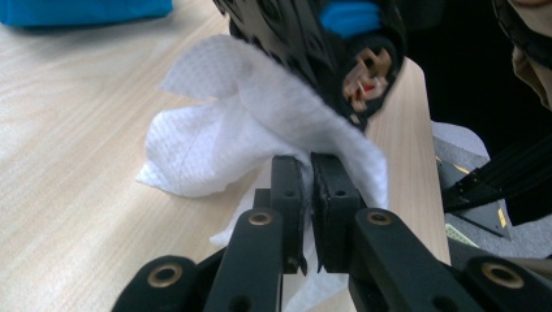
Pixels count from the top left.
Q1. what is distance of the white wipe at 214,139 to the camera
Measure in mm. Leave out the unit.
A1. 123

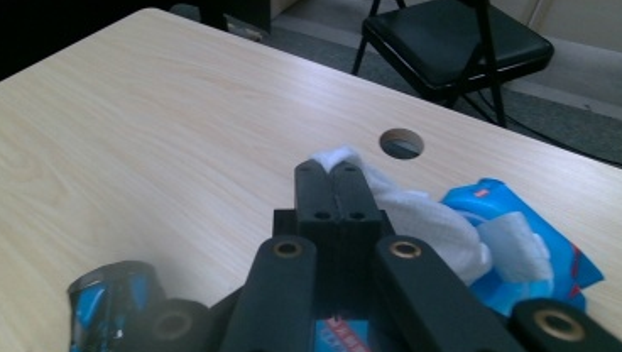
Q2. what is distance of the toy car at 109,312 to the camera
Measure in mm. Leave out the unit.
A2. 269

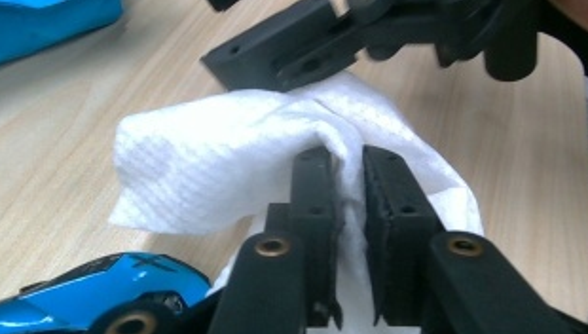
Q3. what is distance of the white wipe at 215,160 to the camera
Measure in mm. Leave out the unit.
A3. 97

